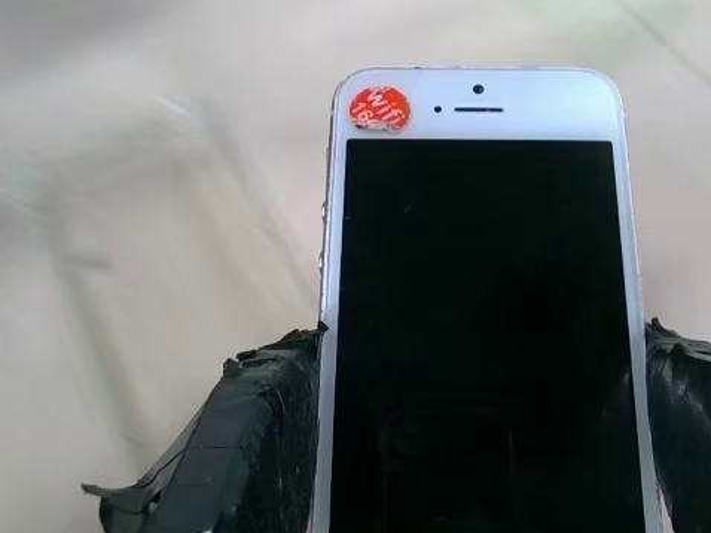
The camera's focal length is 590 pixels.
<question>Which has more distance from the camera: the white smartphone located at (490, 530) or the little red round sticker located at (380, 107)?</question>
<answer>Looks like the little red round sticker.</answer>
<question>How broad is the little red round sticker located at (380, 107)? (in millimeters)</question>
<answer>Maybe 12 millimeters.</answer>
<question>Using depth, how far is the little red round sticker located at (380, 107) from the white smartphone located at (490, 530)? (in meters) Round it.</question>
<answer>Straight line: 0.08 meters.</answer>
